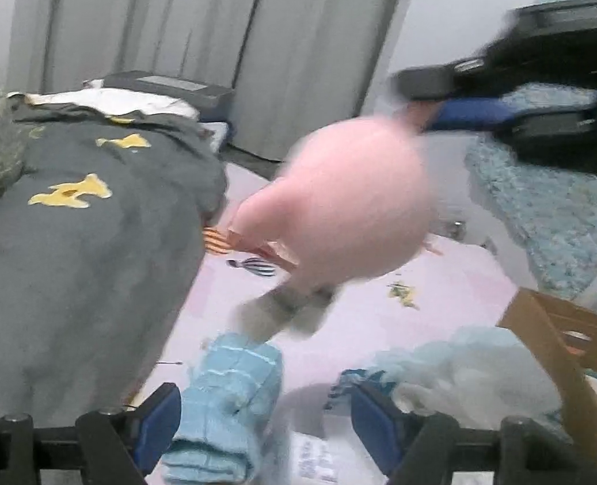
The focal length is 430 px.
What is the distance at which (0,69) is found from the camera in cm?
194.2

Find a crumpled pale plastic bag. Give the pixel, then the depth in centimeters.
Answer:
[459,377], 29.5 centimeters

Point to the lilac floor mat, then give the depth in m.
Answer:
[453,296], 0.612 m

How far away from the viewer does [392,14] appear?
208.6cm

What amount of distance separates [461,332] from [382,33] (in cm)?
220.6

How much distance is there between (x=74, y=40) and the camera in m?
2.16

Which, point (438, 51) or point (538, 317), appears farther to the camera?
point (438, 51)

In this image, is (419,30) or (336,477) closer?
(336,477)

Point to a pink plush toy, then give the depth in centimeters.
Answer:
(356, 210), 17.0 centimeters

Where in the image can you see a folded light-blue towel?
[232,417]

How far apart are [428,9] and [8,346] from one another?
2.23 m

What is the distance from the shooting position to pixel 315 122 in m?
2.39

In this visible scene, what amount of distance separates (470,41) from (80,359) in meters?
2.23

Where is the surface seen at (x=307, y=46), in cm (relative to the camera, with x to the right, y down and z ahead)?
(6.2, -109.1, 220.1)

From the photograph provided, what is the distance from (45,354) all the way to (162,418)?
7.14 inches

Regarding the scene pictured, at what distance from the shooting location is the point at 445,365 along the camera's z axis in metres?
0.31

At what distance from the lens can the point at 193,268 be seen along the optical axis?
1.487 ft

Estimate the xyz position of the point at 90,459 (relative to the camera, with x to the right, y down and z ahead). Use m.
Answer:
(-0.041, 0.042, 0.069)

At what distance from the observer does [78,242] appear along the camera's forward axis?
0.32 m

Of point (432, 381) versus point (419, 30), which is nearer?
point (432, 381)

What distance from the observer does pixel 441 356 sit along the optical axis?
328mm
